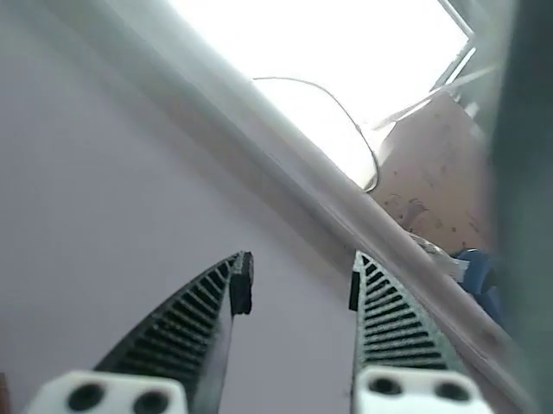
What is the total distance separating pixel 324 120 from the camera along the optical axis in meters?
0.41

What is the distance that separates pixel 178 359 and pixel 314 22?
389mm

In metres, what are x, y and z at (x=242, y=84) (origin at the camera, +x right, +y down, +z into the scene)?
(-0.018, -0.072, 0.242)

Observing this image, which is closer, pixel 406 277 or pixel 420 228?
pixel 406 277

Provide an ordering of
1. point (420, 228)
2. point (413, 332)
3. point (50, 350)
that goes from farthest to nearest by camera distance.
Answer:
point (420, 228) → point (50, 350) → point (413, 332)

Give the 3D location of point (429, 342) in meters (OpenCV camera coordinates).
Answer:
(0.035, 0.032, 0.088)

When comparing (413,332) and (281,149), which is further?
(281,149)

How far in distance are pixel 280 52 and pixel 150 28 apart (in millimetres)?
187

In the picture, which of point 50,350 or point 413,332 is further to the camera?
point 50,350

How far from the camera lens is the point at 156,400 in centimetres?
7.4

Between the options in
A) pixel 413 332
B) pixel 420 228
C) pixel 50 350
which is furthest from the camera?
pixel 420 228

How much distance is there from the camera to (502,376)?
0.35 metres

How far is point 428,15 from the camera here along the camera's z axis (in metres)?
0.44

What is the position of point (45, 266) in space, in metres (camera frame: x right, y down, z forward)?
(-0.140, 0.041, 0.243)

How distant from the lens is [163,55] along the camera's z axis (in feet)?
0.81

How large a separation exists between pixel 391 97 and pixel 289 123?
235 mm

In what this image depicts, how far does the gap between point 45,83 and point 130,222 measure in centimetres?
10.3

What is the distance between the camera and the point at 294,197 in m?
0.29

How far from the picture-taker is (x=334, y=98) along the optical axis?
418 millimetres

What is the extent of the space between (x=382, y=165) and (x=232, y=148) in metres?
0.17

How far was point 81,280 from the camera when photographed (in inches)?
9.86

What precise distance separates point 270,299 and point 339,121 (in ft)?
0.71

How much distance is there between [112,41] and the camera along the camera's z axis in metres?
0.25
